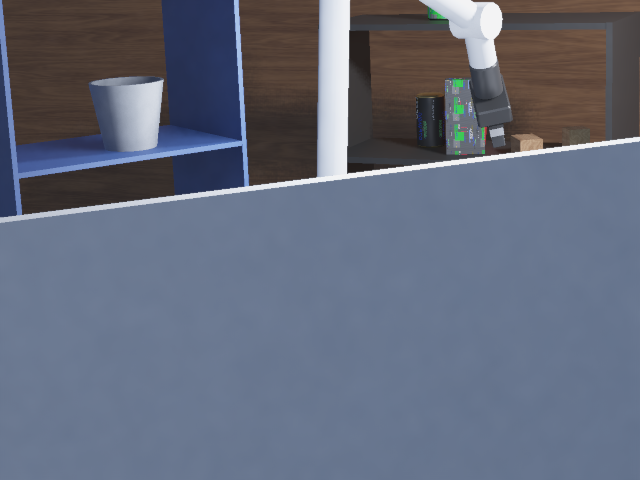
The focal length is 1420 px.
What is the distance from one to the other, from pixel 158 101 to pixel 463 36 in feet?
2.00

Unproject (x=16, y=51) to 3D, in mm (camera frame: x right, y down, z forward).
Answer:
(-1001, -622, 4674)

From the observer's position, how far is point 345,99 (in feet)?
6.17

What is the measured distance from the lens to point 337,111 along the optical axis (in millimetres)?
1875

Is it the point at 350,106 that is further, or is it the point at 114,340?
the point at 350,106

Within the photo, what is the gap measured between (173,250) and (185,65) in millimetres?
566

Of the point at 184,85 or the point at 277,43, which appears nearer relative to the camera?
the point at 184,85

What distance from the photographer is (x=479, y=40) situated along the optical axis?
80.43 inches

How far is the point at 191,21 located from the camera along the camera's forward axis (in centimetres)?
169.1

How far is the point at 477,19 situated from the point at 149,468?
1.00 m

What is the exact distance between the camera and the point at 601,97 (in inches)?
153.49

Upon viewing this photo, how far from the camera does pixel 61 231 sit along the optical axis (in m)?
1.16

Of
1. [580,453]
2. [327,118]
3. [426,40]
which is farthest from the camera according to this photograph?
[426,40]

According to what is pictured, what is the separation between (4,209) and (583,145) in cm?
62.0

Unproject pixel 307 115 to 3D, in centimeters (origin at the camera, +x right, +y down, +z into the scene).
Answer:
(-3.8, -37.7, 428.5)

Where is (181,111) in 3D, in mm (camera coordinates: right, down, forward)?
(-171, -159, 1751)

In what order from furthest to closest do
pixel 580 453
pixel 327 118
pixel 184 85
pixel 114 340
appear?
pixel 327 118
pixel 184 85
pixel 580 453
pixel 114 340

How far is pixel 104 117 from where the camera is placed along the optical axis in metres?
1.59

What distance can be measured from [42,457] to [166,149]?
0.50m

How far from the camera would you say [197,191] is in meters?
1.75

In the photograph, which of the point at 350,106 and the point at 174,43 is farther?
the point at 350,106

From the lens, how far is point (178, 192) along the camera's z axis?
179.5 centimetres

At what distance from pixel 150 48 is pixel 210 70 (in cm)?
284.5
